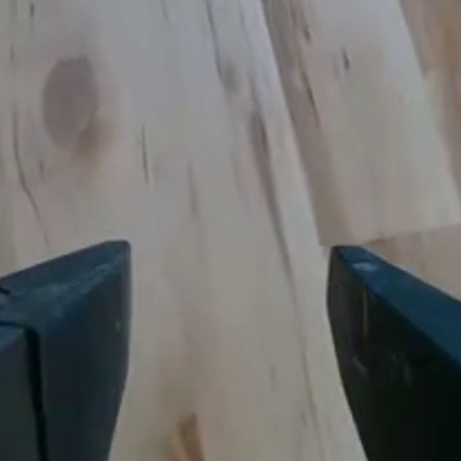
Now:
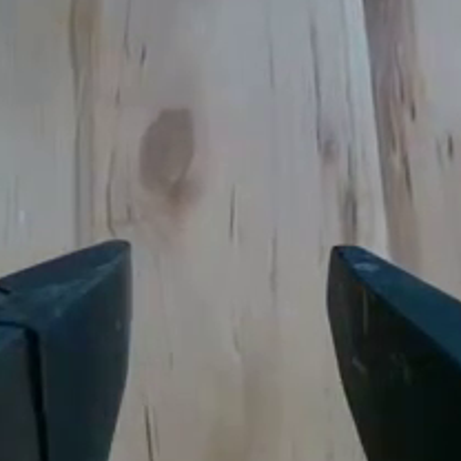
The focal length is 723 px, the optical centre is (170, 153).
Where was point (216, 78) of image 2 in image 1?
[110, 23]
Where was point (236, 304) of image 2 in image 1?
[161, 242]
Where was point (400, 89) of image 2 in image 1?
[291, 12]
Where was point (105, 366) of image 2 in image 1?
on the gripper
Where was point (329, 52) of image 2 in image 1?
out of view
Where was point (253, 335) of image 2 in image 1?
[182, 269]
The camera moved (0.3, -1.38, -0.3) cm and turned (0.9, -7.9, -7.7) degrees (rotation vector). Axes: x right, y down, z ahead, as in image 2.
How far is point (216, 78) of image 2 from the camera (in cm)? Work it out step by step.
In image 1: (110, 23)
Lens distortion: small
Without the rotation = (110, 23) rotated by (-0.9, 7.9, 7.7) degrees = (227, 35)
Shift in y = 35 - 78 = -43 px
Pixels from centre = 35 - 153 = -118 px
Depth = (focal length * move down - pixels from centre * move ahead) / shift = (723 * (-1.38) - (-118) * (-0.3)) / (-43) = (-997.74 - 35.4) / (-43) = -1033.14 / (-43) = 24.0 cm
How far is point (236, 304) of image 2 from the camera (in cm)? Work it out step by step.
In image 1: (161, 242)
Lens distortion: small
Without the rotation = (161, 242) rotated by (-0.9, 7.9, 7.7) degrees = (248, 259)
Shift in y = 259 - 304 = -45 px
Pixels from centre = 259 - 153 = 106 px
Depth = (focal length * move down - pixels from centre * move ahead) / shift = (723 * (-1.38) - 106 * (-0.3)) / (-45) = (-997.74 - (-31.8)) / (-45) = -965.94 / (-45) = 21.5 cm
